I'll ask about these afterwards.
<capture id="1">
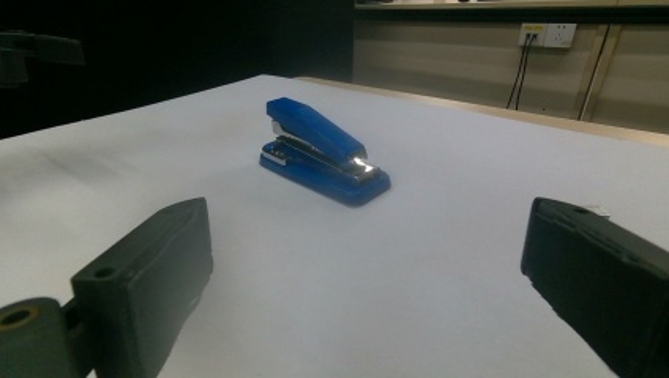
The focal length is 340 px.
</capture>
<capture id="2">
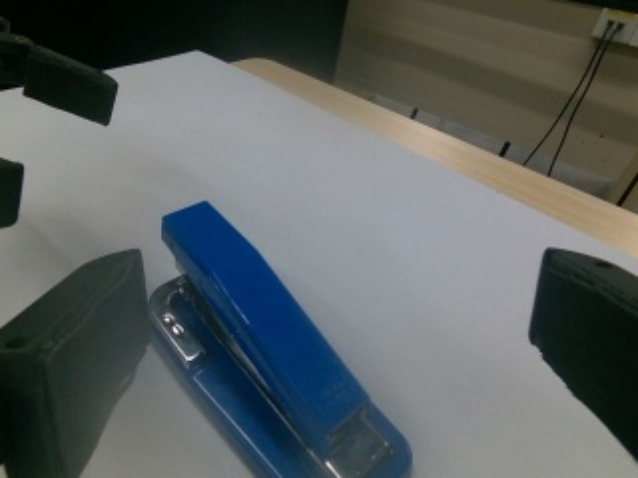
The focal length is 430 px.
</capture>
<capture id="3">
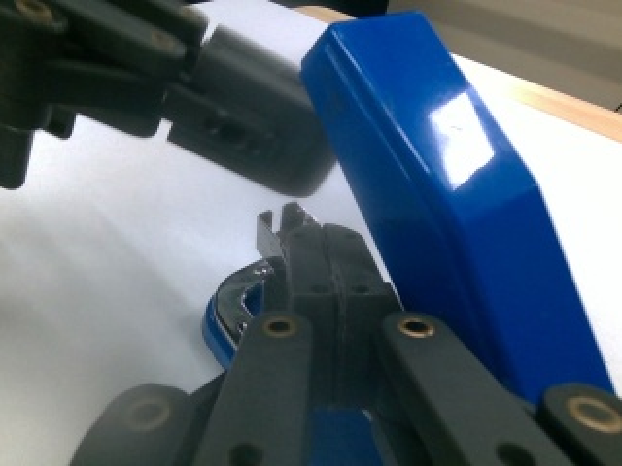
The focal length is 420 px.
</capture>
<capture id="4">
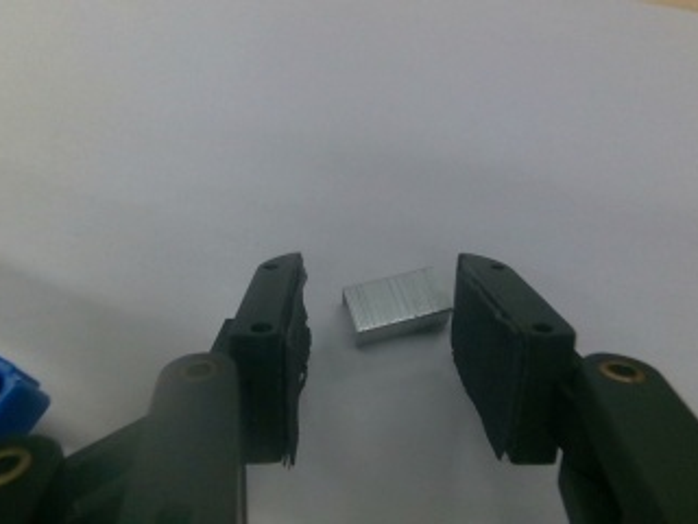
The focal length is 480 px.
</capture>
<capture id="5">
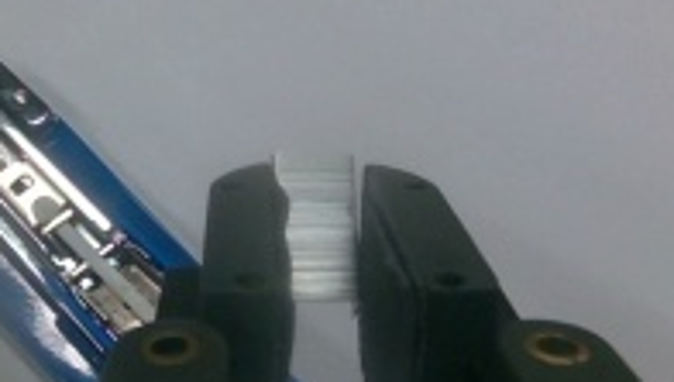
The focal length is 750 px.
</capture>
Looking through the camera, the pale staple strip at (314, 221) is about 3.7 inches away.
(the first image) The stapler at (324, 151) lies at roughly 11.4 inches from the camera.
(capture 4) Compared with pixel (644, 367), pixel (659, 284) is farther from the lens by 2.4 inches.
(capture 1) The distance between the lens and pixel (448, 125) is 16.0 inches.
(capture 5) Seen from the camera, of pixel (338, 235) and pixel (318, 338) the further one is pixel (318, 338).
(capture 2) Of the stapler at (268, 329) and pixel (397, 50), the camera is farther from pixel (397, 50).
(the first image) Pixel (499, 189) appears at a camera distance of 10.9 inches.
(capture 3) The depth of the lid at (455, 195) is 2.8 inches.
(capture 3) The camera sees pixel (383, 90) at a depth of 2.9 inches.
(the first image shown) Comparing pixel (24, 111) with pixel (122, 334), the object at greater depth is pixel (24, 111).
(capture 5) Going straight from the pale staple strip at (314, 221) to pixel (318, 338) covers 4.7 inches.
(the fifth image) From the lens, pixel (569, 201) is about 9.3 inches away.
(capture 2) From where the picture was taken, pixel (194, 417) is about 6.9 inches away.
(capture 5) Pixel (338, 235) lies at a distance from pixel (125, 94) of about 7.1 inches.
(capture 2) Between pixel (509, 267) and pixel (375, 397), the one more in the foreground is pixel (375, 397).
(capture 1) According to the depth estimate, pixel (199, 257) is 3.1 inches from the camera.
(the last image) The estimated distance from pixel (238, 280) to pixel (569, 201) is 7.0 inches.
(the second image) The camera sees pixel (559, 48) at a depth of 46.6 inches.
